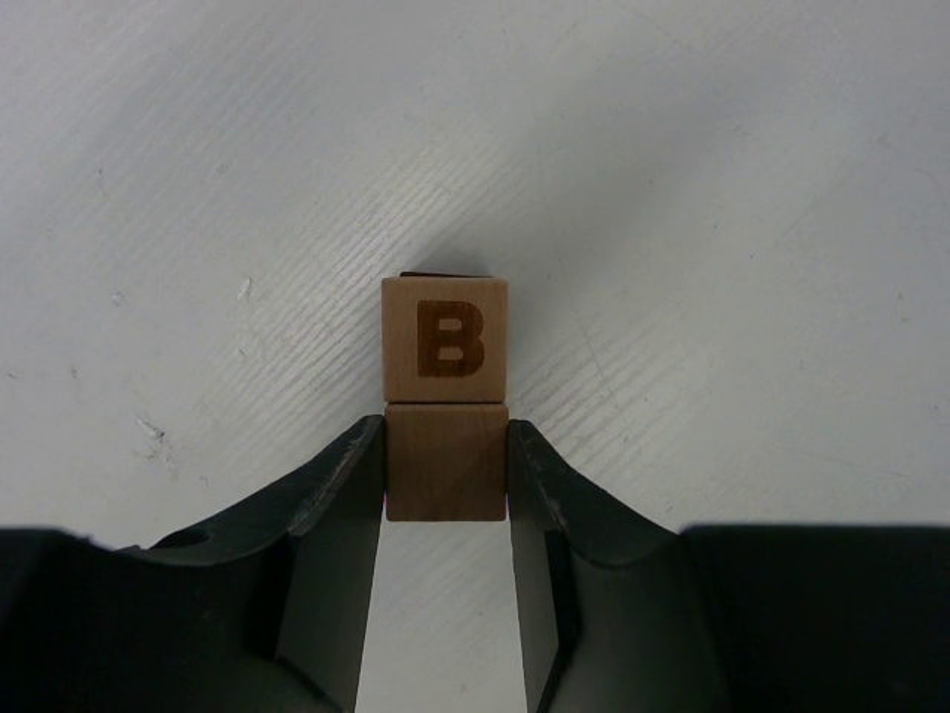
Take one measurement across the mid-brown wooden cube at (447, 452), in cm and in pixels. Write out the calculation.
Actual size ≈ 2.8 cm
Edges: (447, 406), (447, 520)
Size in pixels = 520 − 406 = 114 px
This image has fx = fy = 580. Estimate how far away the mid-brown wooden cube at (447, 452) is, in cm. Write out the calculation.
Depth = focal length × actual size / size in pixels = 580 × 2.8 / 114 = 14.2 cm
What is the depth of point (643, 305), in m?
0.198
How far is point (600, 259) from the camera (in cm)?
19.5
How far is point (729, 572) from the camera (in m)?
0.033
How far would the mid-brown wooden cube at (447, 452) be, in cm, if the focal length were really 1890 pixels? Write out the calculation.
Depth = focal length × actual size / size in pixels = 1890 × 2.8 / 114 = 46.4 cm
